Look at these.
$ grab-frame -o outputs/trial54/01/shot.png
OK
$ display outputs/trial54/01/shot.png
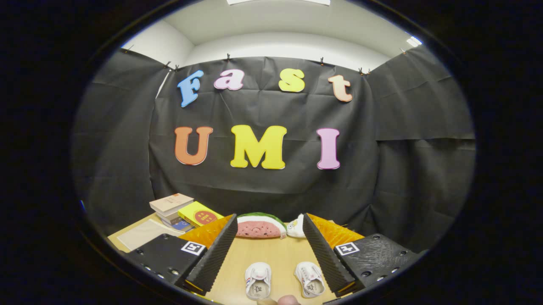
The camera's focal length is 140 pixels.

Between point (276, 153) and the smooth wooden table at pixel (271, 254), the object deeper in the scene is point (276, 153).
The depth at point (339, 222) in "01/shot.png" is 33.7 inches.
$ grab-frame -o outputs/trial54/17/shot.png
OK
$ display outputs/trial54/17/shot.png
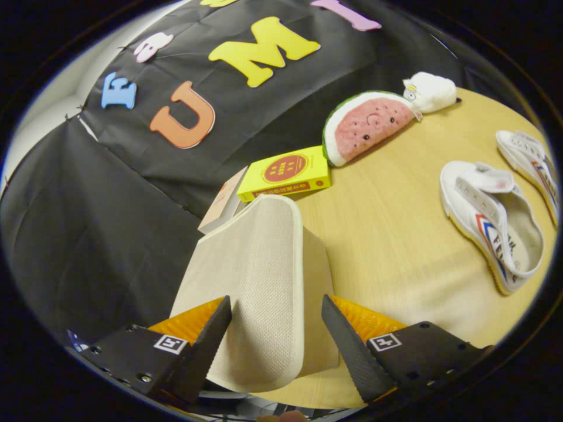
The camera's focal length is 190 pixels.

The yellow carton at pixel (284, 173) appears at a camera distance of 20.1 inches.
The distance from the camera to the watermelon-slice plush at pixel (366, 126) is 14.9 inches.
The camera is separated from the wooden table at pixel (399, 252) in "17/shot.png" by 9.2 inches.
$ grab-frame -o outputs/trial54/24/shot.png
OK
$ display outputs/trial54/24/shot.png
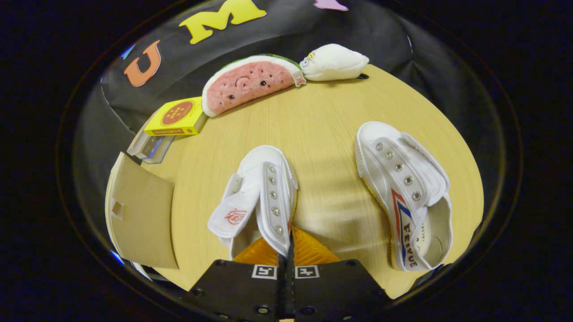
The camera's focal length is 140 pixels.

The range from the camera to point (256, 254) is 3.4 inches.
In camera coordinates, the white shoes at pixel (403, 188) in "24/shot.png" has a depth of 4.0 inches.
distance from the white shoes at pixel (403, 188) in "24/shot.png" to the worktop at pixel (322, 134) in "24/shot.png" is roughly 6.5 inches
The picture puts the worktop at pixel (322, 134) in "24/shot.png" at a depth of 9.3 inches.
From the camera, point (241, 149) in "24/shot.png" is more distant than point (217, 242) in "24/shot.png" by 4.2 inches.
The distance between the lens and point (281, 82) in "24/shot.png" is 12.6 inches.
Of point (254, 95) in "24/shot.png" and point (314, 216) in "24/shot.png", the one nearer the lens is point (314, 216) in "24/shot.png".
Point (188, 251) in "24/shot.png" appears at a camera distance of 6.3 inches.
